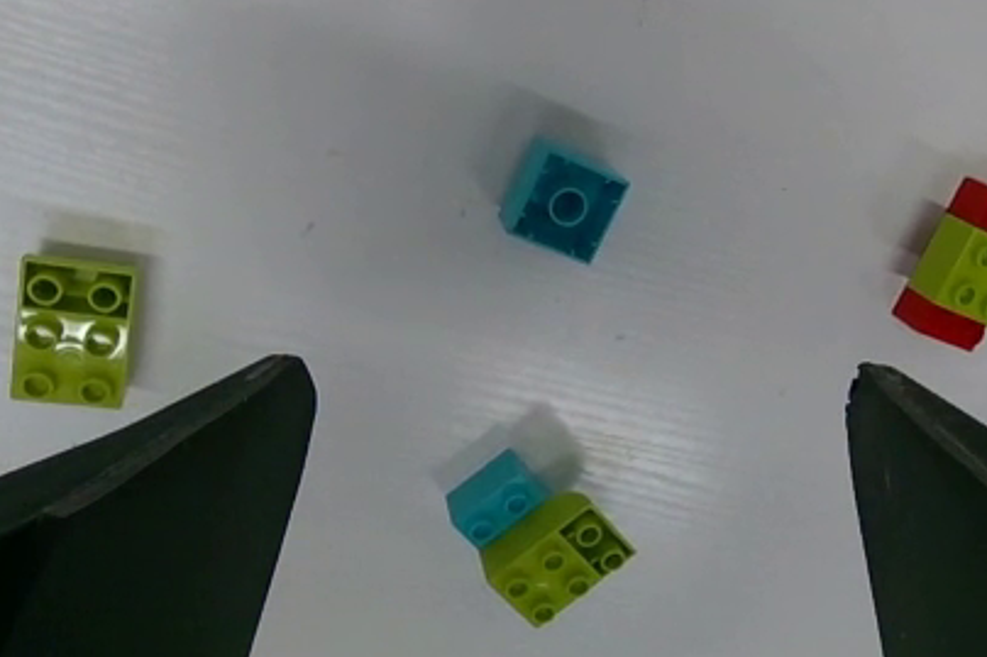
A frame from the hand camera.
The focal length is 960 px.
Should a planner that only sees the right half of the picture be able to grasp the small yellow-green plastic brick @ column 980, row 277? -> yes
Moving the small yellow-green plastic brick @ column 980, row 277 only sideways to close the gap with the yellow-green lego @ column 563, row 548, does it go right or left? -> left
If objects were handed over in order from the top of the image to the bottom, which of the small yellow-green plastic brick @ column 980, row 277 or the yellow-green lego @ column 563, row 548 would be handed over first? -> the small yellow-green plastic brick
